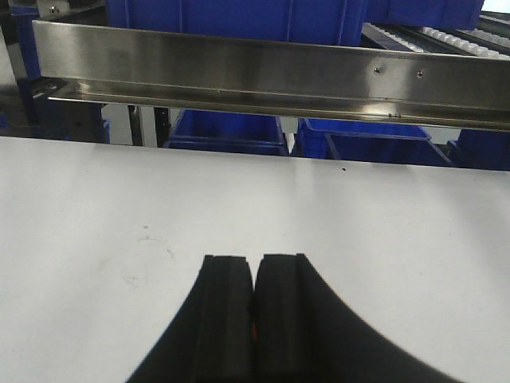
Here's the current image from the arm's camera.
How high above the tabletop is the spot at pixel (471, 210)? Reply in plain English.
It's 0.0 in up.

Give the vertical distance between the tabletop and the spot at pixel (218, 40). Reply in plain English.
Its height is 6.6 in.

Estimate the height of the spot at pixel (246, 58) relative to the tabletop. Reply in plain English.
It's 5.9 in up.

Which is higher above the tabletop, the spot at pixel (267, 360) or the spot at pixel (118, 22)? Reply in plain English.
It's the spot at pixel (267, 360).

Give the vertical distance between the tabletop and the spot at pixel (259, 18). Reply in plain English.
Its height is 7.6 in.

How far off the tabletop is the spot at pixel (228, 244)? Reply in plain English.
Its height is 0.0 in.

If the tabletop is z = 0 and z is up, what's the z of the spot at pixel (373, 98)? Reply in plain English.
It's 4.3 in up.

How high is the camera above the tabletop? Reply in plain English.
It's 13.3 in up.

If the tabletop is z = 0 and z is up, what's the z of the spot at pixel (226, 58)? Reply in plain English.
It's 5.8 in up.

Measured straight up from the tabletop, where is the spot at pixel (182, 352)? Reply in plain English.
It's 10.4 in up.

